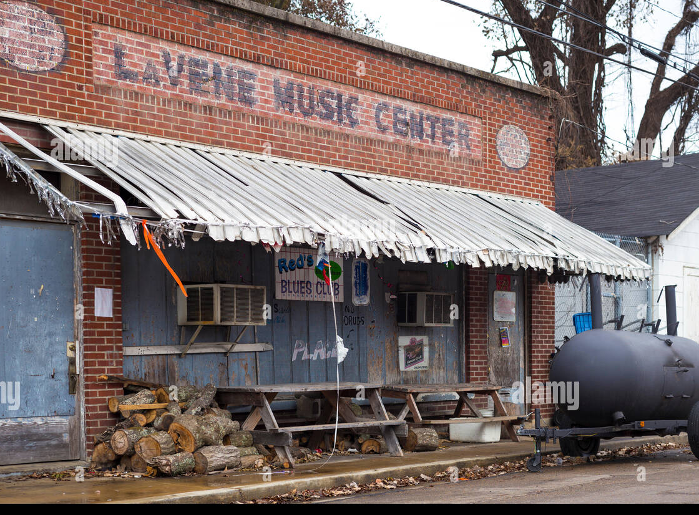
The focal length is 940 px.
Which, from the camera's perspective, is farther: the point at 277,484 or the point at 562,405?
the point at 562,405

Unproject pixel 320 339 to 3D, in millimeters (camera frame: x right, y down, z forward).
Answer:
(-390, 1104, 12705)

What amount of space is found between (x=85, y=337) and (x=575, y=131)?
2536cm

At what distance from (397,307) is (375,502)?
534 centimetres

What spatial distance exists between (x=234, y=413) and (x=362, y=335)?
8.20 feet

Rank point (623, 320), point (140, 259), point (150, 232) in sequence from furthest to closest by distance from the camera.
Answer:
point (623, 320), point (140, 259), point (150, 232)

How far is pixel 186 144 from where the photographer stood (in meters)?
11.3

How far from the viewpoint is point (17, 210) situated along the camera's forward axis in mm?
9882

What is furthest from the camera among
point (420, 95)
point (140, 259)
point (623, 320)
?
point (623, 320)

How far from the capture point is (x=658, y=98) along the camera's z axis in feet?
111

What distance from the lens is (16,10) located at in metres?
9.81

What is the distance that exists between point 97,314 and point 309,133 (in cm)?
404

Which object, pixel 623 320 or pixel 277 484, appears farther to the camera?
pixel 623 320

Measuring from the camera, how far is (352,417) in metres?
11.6

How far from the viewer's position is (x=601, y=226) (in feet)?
68.5

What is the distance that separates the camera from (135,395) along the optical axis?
10.3 m

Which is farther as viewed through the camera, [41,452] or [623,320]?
[623,320]

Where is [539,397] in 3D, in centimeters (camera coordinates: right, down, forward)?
(323, 238, 1600)

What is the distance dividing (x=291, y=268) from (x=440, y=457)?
3.08 m

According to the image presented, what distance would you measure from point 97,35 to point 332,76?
11.8 ft

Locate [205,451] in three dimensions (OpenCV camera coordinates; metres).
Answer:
(-1.48, 2.00, 9.75)

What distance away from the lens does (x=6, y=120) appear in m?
9.71

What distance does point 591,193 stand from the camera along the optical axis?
23712 mm
